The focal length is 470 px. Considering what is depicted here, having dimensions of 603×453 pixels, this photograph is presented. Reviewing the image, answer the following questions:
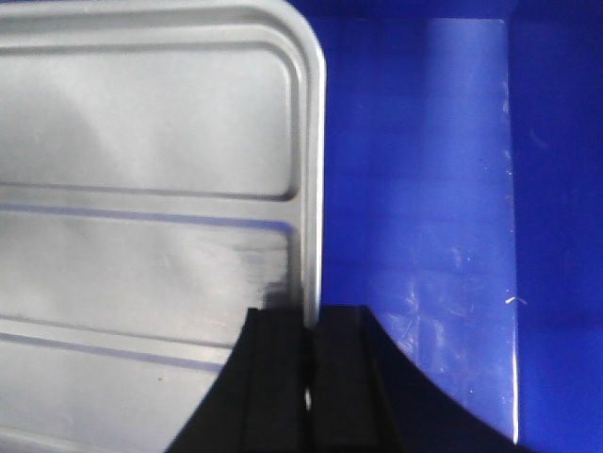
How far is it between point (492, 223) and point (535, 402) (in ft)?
0.343

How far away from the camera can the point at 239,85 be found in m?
0.127

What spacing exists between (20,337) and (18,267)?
0.075 ft

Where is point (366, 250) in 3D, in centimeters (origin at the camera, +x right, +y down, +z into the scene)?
(4.1, 2.5, 29.3)

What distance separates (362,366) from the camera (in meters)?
0.091

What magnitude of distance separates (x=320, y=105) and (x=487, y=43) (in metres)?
0.252

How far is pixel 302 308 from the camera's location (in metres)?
0.118

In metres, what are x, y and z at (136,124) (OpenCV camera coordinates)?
(-0.048, -0.025, 0.136)

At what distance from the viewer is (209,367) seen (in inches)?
5.43

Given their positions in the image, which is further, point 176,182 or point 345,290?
point 345,290

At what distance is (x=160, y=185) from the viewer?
13.6cm

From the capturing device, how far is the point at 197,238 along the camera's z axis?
0.444 feet

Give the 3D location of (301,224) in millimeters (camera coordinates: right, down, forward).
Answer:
(0, 3, 125)

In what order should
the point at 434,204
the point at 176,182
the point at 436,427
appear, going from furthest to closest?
the point at 434,204 → the point at 176,182 → the point at 436,427

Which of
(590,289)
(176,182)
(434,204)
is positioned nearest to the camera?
(176,182)

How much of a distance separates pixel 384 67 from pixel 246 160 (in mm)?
222

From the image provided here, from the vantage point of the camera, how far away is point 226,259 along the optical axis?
5.24 inches

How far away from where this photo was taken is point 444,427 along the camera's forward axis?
7.1 centimetres

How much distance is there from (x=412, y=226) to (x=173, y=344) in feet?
0.633

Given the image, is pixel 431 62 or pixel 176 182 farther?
pixel 431 62

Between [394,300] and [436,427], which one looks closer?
[436,427]

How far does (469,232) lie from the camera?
293mm
